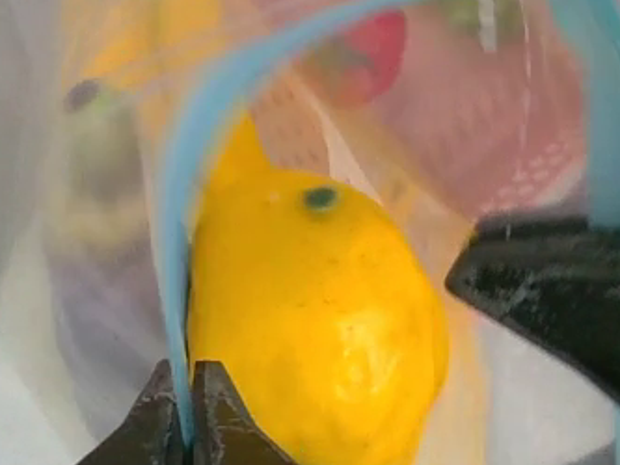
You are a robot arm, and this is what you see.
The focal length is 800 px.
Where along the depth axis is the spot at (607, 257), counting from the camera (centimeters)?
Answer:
12.9 cm.
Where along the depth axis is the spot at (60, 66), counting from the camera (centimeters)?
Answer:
37.2 cm.
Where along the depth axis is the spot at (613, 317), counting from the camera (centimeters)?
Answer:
13.4 cm.
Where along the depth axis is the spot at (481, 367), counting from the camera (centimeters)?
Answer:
48.2 cm.
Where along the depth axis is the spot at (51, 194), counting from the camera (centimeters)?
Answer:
35.9 cm.
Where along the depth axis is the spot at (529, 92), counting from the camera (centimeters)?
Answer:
50.2 cm.
